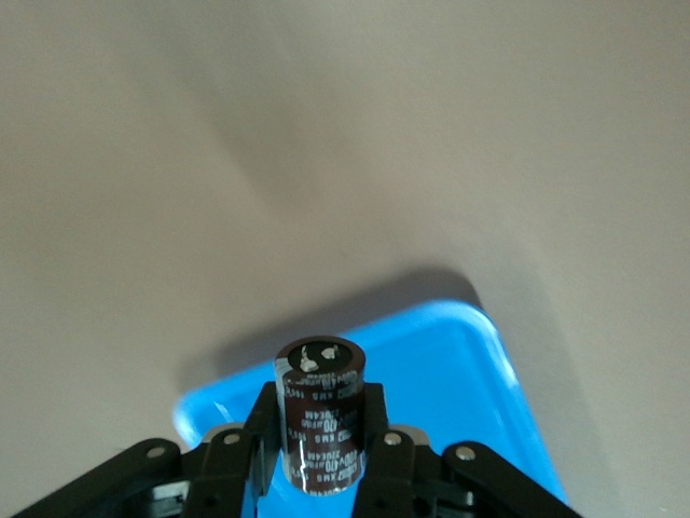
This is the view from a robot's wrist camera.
How wide is the dark brown capacitor near [319, 416] from the gripper's point of view?
A. 5.8 centimetres
B. 2.7 centimetres
Answer:
B. 2.7 centimetres
Please report the distance between the lens and the dark brown capacitor near [319, 416].
A. 12.8 centimetres
B. 6.9 centimetres
C. 44.0 centimetres
D. 23.7 centimetres
Answer:
A. 12.8 centimetres
How long is the dark brown capacitor near [319, 416] physically?
A. 2.4 centimetres
B. 23.4 centimetres
C. 5.1 centimetres
D. 11.0 centimetres
Answer:
C. 5.1 centimetres
